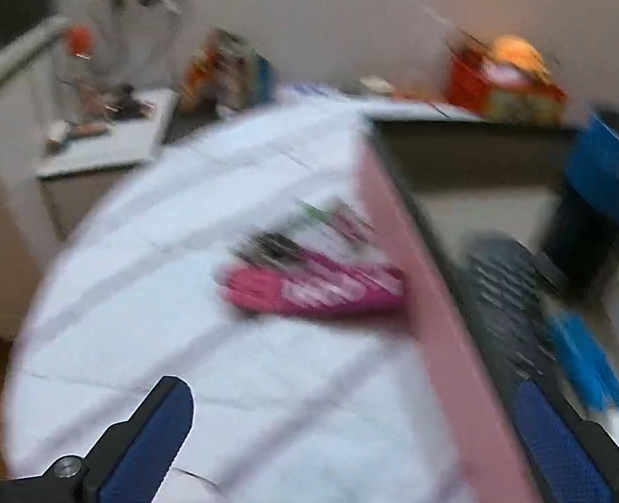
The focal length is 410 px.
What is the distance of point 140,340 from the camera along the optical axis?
0.668 feet

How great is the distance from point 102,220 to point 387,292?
0.683 ft

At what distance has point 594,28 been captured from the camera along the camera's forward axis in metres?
1.051

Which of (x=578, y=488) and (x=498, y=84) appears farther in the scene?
(x=498, y=84)

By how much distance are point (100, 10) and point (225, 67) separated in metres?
0.431

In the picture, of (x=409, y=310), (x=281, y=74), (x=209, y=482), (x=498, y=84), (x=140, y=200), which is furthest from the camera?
(x=281, y=74)

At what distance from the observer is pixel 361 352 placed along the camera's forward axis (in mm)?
207

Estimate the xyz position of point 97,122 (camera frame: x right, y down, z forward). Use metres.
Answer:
(-0.569, -0.342, 0.950)

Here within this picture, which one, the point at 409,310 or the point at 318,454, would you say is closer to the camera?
the point at 318,454

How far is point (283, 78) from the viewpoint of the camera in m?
1.149

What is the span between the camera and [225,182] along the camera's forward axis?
307 mm

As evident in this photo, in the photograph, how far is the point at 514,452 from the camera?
0.399 feet

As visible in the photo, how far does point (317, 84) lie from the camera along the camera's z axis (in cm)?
117.6

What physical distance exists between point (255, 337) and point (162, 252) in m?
0.089

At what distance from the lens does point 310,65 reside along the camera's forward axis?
1.128m

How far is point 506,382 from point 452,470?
0.187ft

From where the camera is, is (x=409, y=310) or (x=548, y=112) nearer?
(x=409, y=310)

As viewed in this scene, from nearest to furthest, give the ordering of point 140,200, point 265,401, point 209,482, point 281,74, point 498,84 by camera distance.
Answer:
point 209,482, point 265,401, point 140,200, point 498,84, point 281,74

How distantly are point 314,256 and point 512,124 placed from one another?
206mm

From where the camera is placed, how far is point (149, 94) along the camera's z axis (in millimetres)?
1087

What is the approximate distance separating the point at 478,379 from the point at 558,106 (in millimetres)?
1261

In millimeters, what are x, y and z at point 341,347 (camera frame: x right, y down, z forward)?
(16, 50, 209)

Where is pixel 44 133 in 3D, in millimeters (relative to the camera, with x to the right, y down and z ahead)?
(-672, -295, 844)
